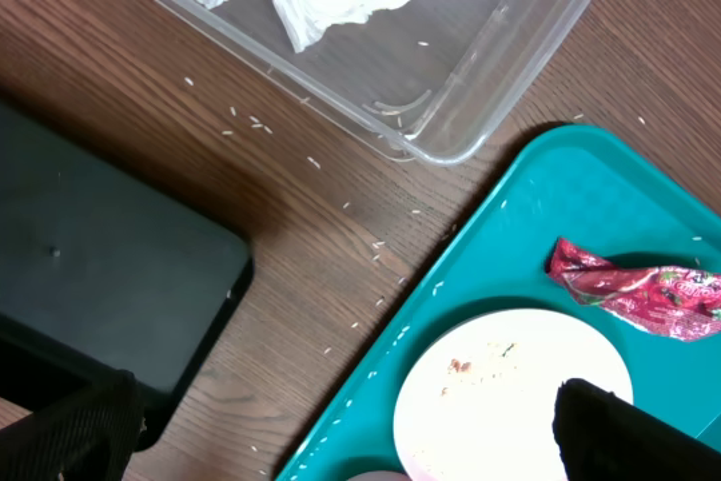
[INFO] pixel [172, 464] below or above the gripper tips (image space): below
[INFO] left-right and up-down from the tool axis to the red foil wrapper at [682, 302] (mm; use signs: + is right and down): 235, 100
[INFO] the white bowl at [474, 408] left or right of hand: right
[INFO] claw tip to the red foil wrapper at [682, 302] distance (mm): 314
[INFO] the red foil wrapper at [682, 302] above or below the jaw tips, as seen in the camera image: above
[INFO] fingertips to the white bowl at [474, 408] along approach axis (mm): 182
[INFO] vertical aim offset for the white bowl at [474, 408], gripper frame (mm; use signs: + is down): 200
